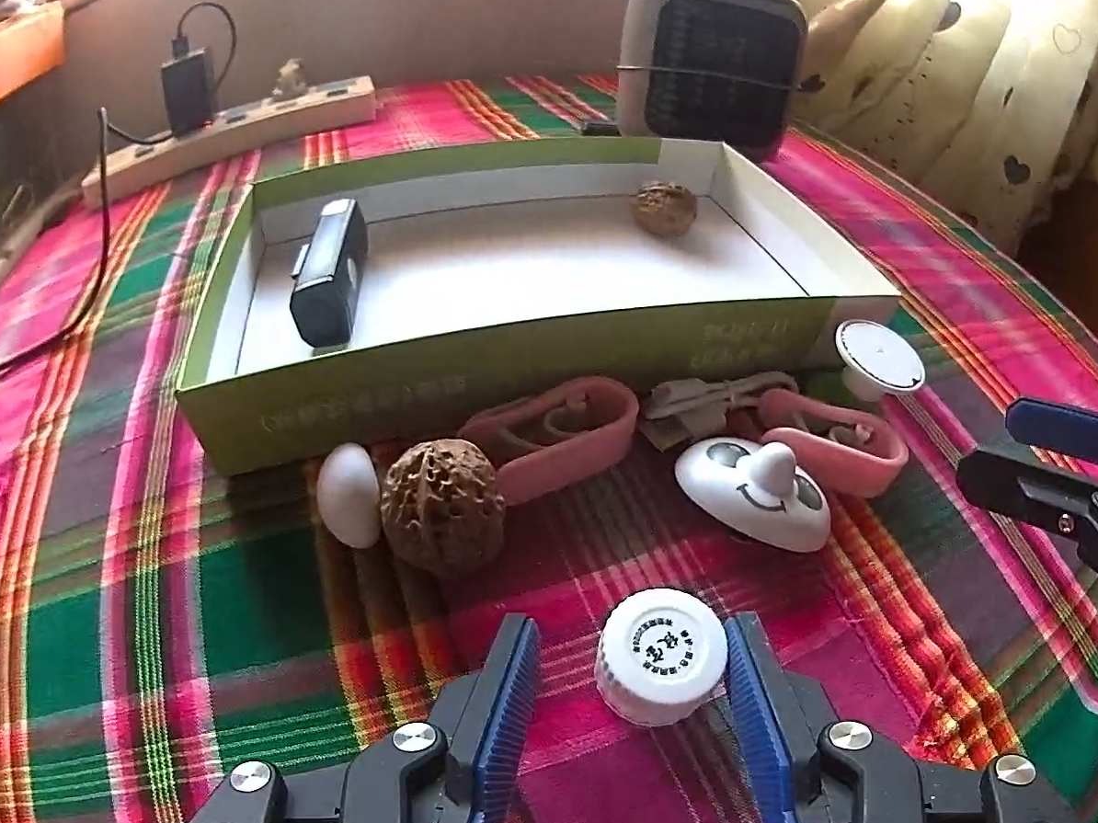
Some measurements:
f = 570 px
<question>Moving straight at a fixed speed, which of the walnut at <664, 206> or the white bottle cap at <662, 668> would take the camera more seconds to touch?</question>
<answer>the walnut</answer>
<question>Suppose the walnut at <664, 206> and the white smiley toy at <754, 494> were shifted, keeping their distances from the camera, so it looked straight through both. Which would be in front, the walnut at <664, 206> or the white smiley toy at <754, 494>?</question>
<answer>the white smiley toy</answer>
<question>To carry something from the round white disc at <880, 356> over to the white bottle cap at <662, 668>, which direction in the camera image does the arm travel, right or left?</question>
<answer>left</answer>
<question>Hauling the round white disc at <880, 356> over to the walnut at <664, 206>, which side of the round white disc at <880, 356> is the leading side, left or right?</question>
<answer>left</answer>
